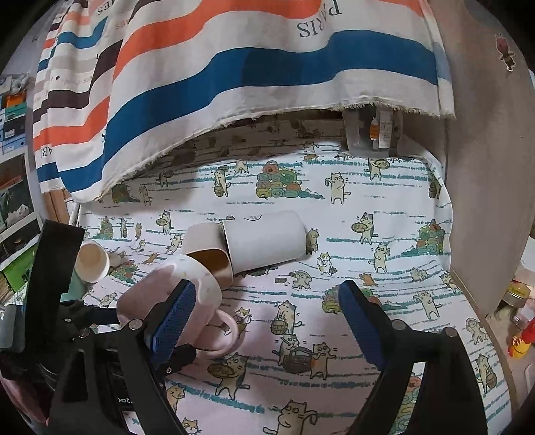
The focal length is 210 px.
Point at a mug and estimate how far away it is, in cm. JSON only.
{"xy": [158, 284], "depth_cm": 17.8}
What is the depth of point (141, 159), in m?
0.264
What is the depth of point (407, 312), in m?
0.191
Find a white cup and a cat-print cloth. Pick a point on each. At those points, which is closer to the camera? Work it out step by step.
White cup: at (262, 240), depth: about 27.5 cm
Cat-print cloth: at (298, 373), depth: about 15.2 cm
Depths: 15.2 < 27.5
Answer: cat-print cloth
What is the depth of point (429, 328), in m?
0.159
